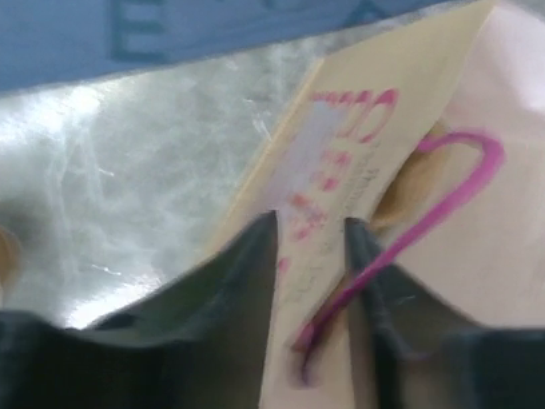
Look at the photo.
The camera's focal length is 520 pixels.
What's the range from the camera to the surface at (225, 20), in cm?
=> Around 41.5 cm.
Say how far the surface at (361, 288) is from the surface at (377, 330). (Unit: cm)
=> Around 2.2 cm.
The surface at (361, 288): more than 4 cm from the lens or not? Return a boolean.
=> True
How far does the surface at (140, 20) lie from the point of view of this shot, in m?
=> Around 0.408 m.
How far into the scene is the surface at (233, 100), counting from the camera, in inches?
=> Around 17.0 in.
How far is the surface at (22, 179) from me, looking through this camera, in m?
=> Around 0.422 m.
